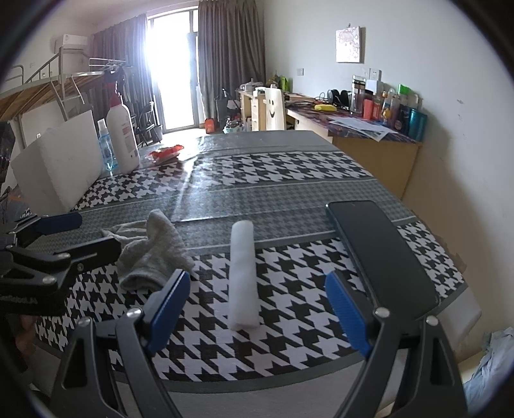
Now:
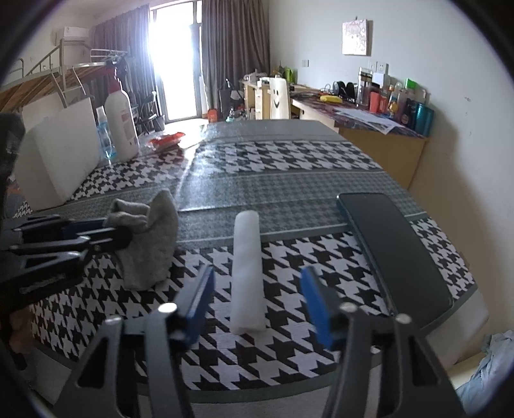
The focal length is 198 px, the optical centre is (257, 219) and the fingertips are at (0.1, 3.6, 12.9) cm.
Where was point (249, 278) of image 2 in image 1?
[244, 281]
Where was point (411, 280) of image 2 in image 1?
[396, 281]
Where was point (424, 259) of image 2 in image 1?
[411, 261]
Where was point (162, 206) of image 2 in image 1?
[157, 221]
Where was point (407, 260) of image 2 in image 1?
[393, 262]
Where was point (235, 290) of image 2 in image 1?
[232, 291]
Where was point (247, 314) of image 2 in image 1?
[243, 313]
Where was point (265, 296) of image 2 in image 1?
[259, 297]
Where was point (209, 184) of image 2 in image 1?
[207, 195]
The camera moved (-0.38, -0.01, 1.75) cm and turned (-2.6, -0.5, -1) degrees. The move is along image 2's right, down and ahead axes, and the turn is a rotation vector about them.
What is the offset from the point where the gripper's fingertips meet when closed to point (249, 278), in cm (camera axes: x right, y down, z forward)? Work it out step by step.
In image 1: (244, 281)
Lens distortion: small
Corrected for the turn = (244, 281) rotated by (2.6, 0.5, 1) degrees = (245, 271)
Parallax in y = 271 − 278 = -7 px, too small to triangulate
Depth ≈ 13.5 cm
Right of the camera ≈ -0.5 cm
Down from the camera ≈ 4.2 cm
From the fingertips = (right, down, depth) − fingertips = (-0.5, 4.2, 13.5) − (0.1, 3.6, 12.9) = (-0.6, 0.6, 0.6) cm
Between the fingers? yes
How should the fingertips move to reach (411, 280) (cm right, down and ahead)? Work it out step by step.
In image 1: (396, 281)
Lens distortion: too large to triangulate
Depth ≈ 11.8 cm
Right of the camera ≈ 12.5 cm
Down from the camera ≈ 5.0 cm
From the fingertips = (right, down, depth) − fingertips = (12.5, 5.0, 11.8) − (0.1, 3.6, 12.9) = (12.4, 1.4, -1.1) cm
Between the fingers? no
